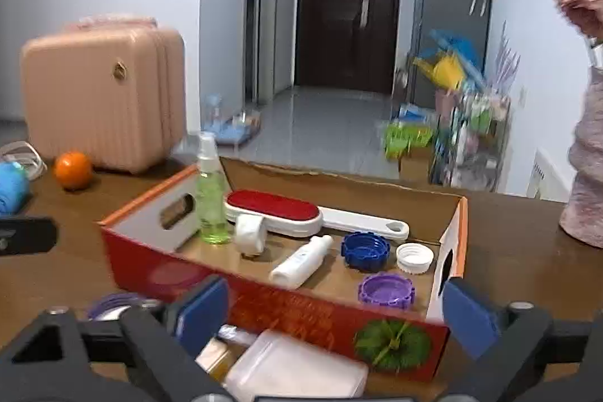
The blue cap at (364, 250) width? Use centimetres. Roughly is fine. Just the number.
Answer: 6
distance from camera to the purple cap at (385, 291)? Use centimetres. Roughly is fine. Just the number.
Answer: 38
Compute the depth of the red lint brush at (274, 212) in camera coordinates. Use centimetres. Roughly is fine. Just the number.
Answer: 49
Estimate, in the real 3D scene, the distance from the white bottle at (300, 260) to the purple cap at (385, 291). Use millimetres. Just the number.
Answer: 90
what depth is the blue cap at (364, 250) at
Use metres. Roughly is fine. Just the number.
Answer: 0.46
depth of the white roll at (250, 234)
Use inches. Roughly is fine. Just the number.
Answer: 17
